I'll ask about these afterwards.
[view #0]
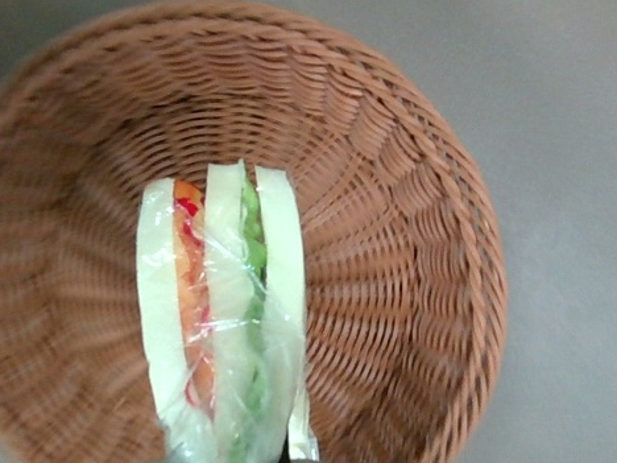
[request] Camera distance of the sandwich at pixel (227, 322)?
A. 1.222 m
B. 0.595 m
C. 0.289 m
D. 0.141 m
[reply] D. 0.141 m
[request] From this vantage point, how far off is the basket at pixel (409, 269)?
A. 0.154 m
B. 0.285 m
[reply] B. 0.285 m
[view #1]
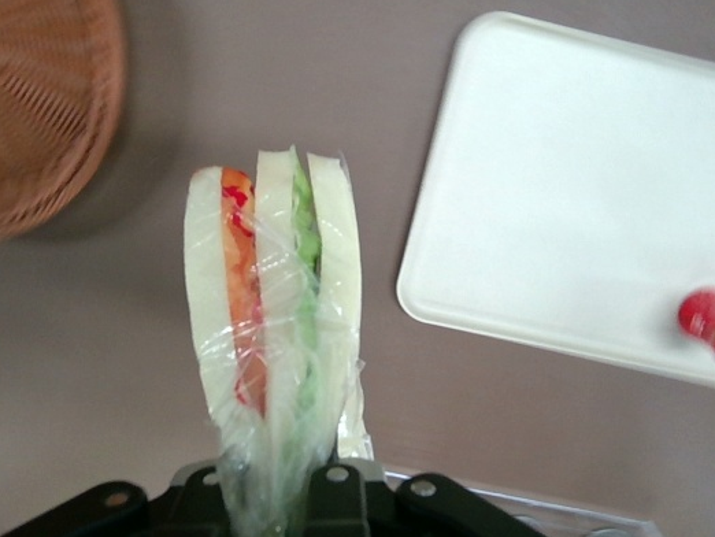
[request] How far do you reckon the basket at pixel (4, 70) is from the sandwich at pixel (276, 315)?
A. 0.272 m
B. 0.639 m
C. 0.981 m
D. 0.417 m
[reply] D. 0.417 m
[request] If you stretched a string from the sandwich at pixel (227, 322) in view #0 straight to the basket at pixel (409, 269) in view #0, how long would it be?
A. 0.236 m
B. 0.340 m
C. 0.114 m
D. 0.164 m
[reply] D. 0.164 m
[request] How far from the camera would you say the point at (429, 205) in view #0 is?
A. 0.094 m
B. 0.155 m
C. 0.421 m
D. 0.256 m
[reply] D. 0.256 m
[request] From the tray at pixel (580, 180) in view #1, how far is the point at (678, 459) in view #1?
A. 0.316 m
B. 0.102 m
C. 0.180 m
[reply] A. 0.316 m
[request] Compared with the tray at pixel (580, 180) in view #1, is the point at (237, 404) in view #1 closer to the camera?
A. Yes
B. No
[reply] A. Yes
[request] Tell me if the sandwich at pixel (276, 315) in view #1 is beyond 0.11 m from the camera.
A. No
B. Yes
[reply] B. Yes
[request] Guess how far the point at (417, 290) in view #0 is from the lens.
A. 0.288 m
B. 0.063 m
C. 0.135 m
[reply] A. 0.288 m
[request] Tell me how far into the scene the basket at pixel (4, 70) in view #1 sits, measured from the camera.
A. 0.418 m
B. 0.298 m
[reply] A. 0.418 m
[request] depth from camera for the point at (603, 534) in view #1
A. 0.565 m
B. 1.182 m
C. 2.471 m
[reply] A. 0.565 m
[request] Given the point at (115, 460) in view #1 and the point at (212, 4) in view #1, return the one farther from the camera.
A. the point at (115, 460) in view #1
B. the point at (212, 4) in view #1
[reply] A. the point at (115, 460) in view #1
